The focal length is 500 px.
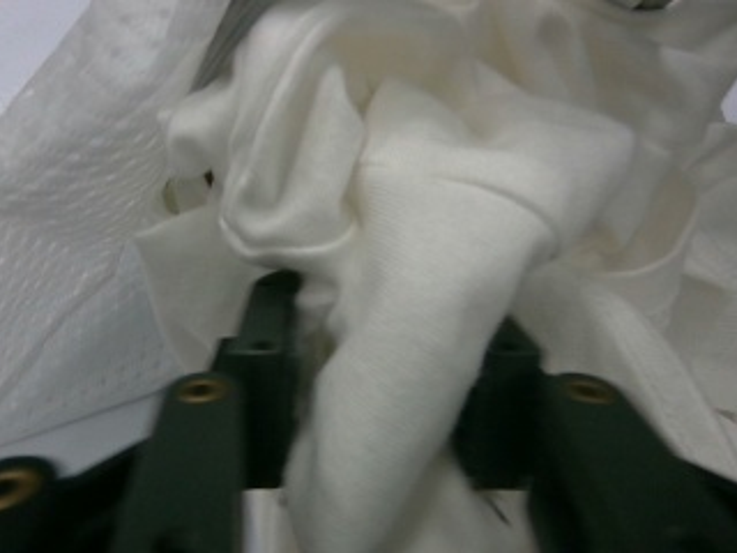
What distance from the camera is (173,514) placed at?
0.046 meters

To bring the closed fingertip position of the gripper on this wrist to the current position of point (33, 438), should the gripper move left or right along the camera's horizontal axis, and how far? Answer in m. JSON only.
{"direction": "left", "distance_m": 0.112}

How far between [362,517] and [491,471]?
20mm

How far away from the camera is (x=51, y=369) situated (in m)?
0.146

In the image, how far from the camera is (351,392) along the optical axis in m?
0.070

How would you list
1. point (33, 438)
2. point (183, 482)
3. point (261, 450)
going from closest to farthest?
point (183, 482) < point (261, 450) < point (33, 438)

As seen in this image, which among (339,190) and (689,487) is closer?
(689,487)

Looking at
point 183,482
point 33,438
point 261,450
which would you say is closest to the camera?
point 183,482

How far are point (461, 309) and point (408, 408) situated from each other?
15mm

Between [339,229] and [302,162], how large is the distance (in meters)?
0.012

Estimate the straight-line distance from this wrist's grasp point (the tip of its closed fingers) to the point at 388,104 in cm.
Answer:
4.9

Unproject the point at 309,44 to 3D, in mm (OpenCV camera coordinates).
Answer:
(-9, -35, 75)

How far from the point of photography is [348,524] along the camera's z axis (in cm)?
6.9

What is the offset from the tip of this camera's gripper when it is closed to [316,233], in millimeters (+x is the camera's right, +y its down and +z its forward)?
(-7, -14, -34)

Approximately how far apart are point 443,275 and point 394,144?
0.022 m

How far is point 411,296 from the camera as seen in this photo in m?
0.070

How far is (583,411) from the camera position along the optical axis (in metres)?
0.066

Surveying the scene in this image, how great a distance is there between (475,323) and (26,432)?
6.32 inches

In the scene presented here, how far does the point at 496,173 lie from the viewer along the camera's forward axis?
0.074 meters

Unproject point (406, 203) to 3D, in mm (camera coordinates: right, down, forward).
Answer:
(5, -11, 75)

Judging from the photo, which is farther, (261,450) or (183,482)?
(261,450)

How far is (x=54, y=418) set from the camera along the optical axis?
157 millimetres

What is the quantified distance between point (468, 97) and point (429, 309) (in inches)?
1.48

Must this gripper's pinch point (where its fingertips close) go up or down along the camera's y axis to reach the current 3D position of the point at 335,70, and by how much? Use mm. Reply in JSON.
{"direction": "up", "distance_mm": 40}

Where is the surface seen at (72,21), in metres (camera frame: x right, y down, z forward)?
(-0.201, -0.173, 0.320)

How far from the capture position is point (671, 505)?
0.053m

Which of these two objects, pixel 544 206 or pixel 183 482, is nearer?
pixel 183 482
